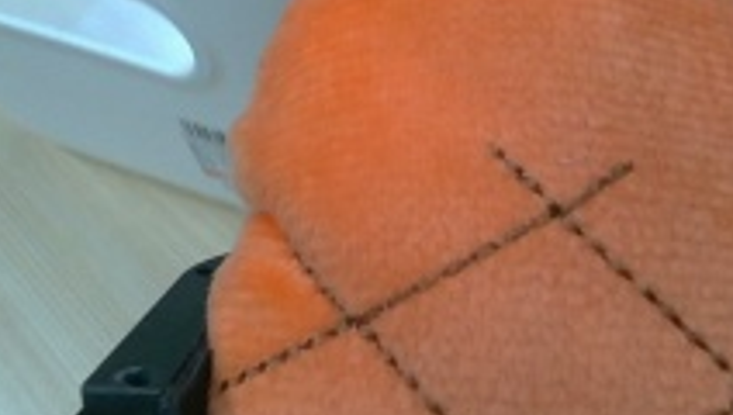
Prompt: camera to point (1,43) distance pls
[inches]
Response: 8.7

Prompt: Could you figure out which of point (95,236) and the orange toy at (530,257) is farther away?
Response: point (95,236)

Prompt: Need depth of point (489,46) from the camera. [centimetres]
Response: 6.9

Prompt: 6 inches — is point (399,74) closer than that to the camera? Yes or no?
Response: yes

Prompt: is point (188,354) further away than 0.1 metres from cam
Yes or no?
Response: no

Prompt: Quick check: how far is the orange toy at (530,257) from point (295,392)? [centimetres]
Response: 2.5

